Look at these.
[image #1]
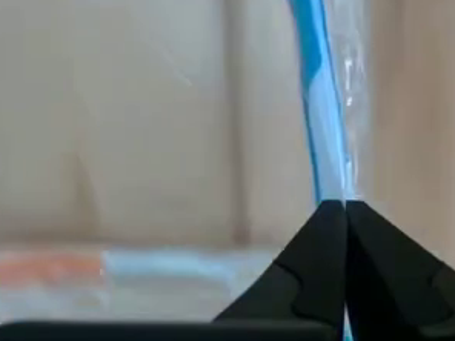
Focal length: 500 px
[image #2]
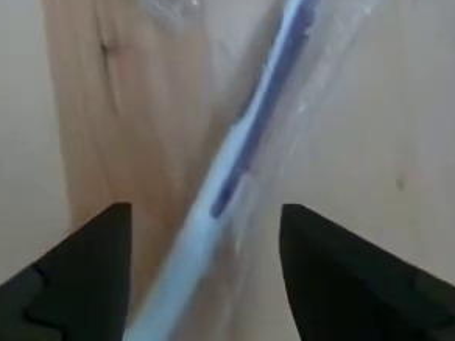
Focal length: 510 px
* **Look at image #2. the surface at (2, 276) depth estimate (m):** 0.108
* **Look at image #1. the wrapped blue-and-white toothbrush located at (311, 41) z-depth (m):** 0.143
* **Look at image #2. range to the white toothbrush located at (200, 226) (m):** 0.115
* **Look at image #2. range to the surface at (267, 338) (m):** 0.126
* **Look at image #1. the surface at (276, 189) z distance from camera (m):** 0.153
